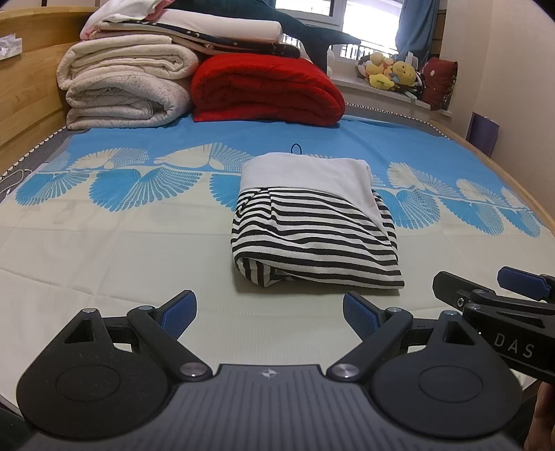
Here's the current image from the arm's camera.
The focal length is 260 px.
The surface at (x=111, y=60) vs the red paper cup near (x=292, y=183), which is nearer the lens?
This photo doesn't show any red paper cup.
For this image, determine the depth of the red quilt.
About 80.0cm
